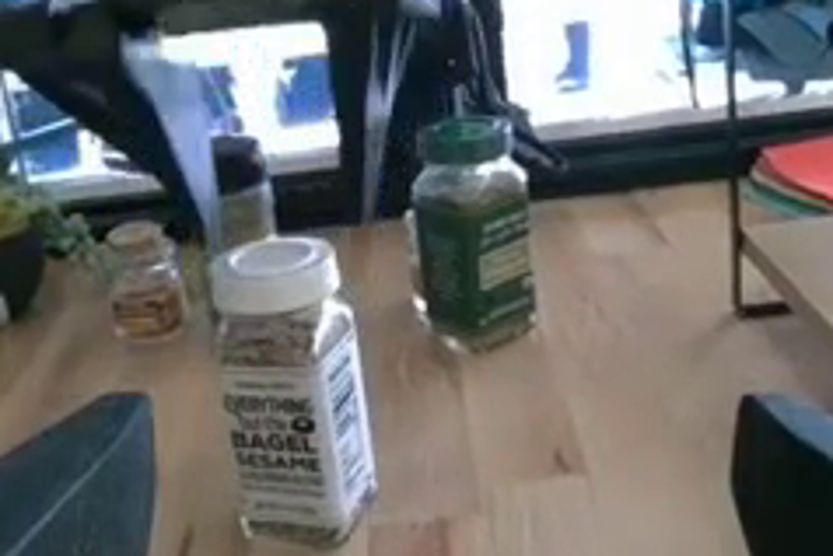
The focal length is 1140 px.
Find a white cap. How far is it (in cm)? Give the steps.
Position in the image: (271, 274)
Edges: (211, 276), (337, 276)
Apparent size = 337 - 211 = 126 px
True size ~ 4.4 cm
Depth = focal length * true size / apparent size = 1140 * 4.4 / 126 = 39.8 cm
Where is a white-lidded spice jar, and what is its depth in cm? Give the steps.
Position in the image: (295, 393)
Edges: (274, 239), (314, 544)
Apparent size = sqrt((314 - 274)**2 + (544 - 239)**2) = 308 px
True size ~ 11.5 cm
Depth = focal length * true size / apparent size = 1140 * 11.5 / 308 = 42.6 cm
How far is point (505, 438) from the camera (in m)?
0.474
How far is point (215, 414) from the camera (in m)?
0.529
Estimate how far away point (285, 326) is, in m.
0.387
